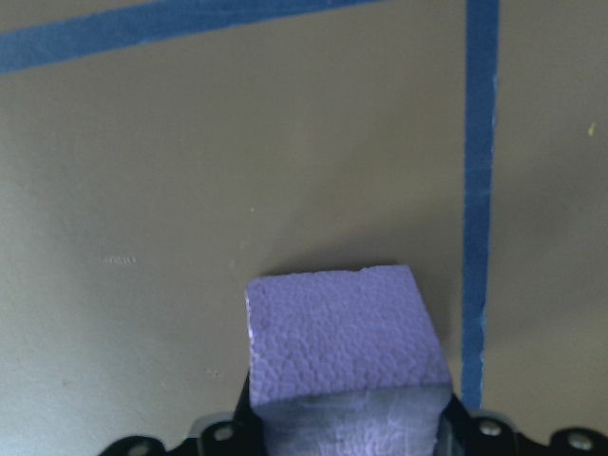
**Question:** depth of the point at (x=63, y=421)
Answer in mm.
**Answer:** Approximately 198 mm.

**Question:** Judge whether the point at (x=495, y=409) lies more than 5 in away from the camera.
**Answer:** Yes.

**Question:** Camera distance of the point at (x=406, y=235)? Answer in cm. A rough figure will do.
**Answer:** That's 16 cm.

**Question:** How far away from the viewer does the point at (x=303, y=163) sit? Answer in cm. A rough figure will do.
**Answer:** Roughly 15 cm.

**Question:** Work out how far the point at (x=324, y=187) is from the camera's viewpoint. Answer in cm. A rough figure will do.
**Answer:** Roughly 15 cm from the viewpoint.

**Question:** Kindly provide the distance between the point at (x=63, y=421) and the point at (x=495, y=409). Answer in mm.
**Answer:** Roughly 203 mm.

